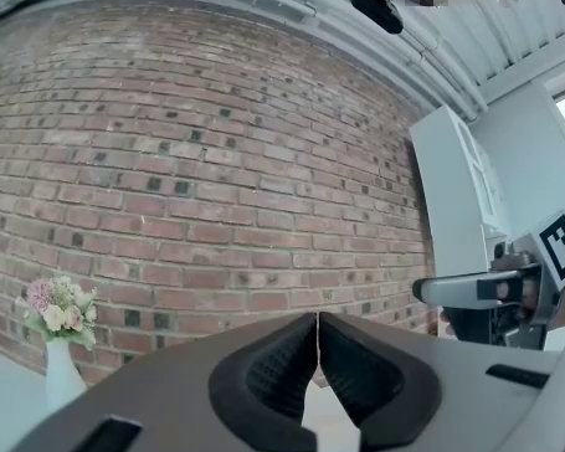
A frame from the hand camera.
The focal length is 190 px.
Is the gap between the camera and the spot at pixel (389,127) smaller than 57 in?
yes

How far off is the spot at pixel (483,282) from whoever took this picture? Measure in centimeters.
The depth is 10.9 cm.

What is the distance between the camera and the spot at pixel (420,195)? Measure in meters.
The spot at pixel (420,195) sits about 0.909 m away.

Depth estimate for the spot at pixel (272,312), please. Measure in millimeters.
532 mm from the camera.

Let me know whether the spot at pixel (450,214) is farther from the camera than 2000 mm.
no

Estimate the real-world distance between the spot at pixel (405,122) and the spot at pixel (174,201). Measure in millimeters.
roughly 1459 mm

